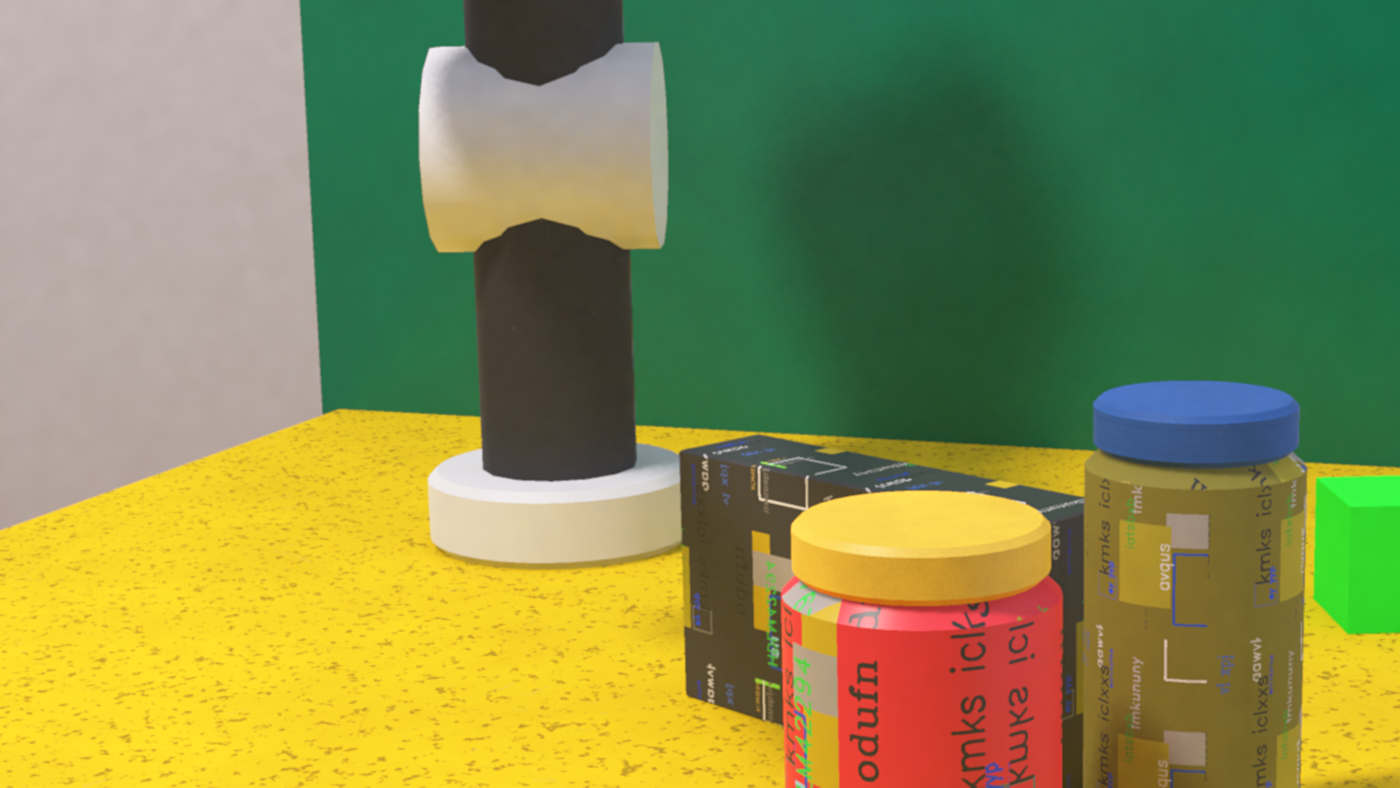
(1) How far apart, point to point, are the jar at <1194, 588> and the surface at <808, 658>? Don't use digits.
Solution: Twelve centimetres
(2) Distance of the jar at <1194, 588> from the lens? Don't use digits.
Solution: Sixty-six centimetres
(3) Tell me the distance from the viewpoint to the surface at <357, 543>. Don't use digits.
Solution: One hundred eleven centimetres
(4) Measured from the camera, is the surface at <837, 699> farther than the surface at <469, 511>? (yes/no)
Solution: No
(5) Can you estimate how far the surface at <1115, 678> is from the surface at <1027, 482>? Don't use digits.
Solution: Fifty-two centimetres
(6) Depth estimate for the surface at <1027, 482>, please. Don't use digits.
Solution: One hundred twenty centimetres
